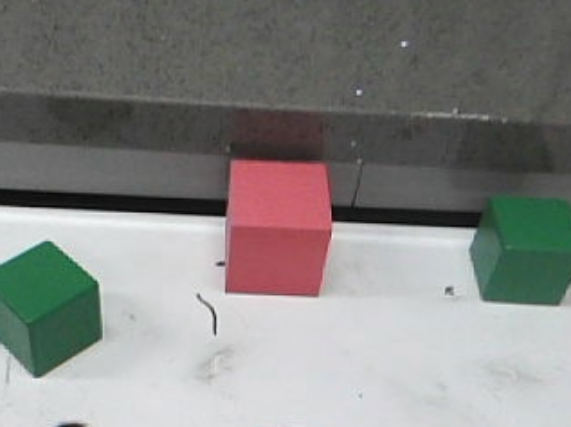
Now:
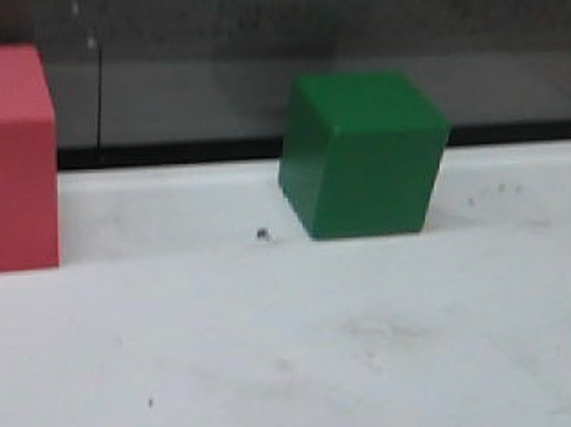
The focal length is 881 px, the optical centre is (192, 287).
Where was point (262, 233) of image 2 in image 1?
[449, 289]
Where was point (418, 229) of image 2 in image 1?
[558, 304]
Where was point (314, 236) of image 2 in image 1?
[483, 298]
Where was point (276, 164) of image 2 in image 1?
[470, 234]
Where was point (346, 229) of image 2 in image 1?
[506, 298]
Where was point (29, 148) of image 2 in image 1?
[315, 241]
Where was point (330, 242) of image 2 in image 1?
[493, 304]
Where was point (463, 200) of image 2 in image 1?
out of view
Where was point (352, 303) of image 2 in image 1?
[495, 352]
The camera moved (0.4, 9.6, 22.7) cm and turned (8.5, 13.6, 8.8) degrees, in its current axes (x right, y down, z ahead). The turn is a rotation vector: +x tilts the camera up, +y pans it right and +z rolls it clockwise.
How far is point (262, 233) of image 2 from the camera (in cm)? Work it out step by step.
In image 1: (449, 289)
Lens distortion: small
Corrected for the turn = (449, 289) rotated by (-8.5, -13.6, -8.8) degrees = (242, 396)
Shift in y = 396 - 233 = 163 px
Pixels from centre = 396 - 287 = 109 px
Depth = (focal length * move down - pixels from centre * move ahead) / shift = (881 * 9.6 - 109 * 22.7) / 163 = (8457.6 - 2474.3) / 163 = 5983.3 / 163 = 36.7 cm
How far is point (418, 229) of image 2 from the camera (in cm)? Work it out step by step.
In image 1: (558, 304)
Lens distortion: small
Corrected for the turn = (558, 304) rotated by (-8.5, -13.6, -8.8) degrees = (342, 393)
Shift in y = 393 - 229 = 164 px
Pixels from centre = 393 - 287 = 106 px
Depth = (focal length * move down - pixels from centre * move ahead) / shift = (881 * 9.6 - 106 * 22.7) / 164 = (8457.6 - 2406.2) / 164 = 6051.4 / 164 = 36.9 cm
